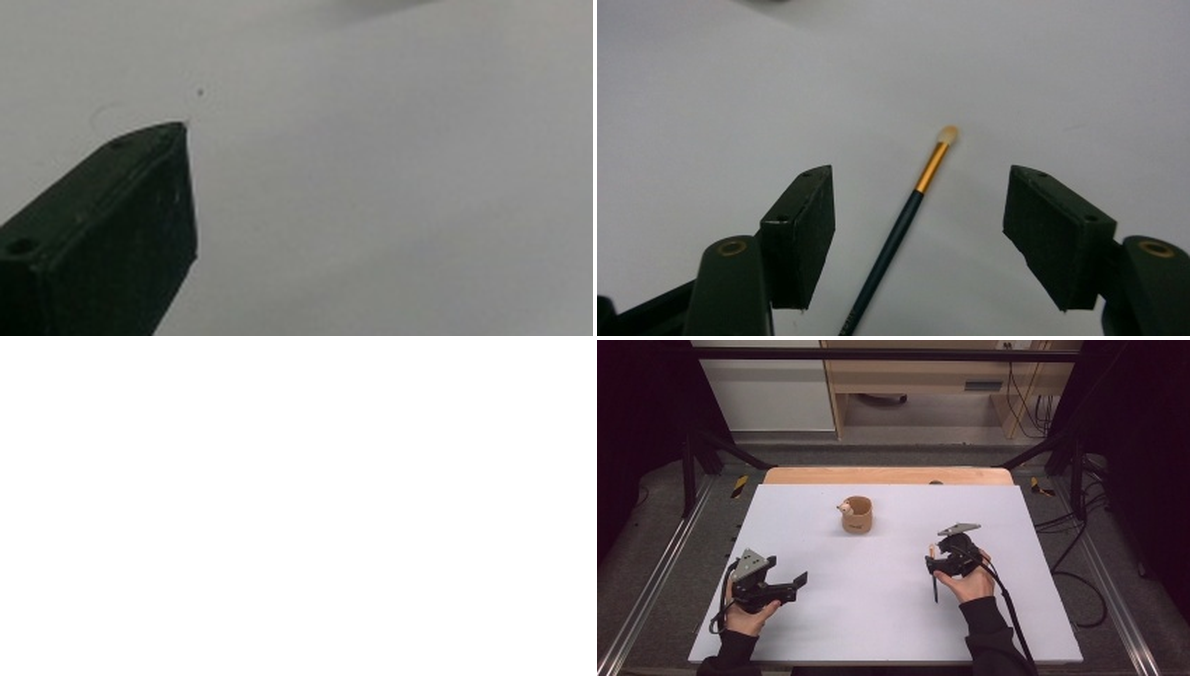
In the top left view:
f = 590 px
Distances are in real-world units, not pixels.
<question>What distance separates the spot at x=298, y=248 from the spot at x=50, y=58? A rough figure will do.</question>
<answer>14 cm</answer>
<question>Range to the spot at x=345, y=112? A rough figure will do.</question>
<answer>23 cm</answer>
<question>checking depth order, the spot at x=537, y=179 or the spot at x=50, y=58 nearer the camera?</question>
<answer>the spot at x=537, y=179</answer>
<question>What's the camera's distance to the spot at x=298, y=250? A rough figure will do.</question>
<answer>20 cm</answer>
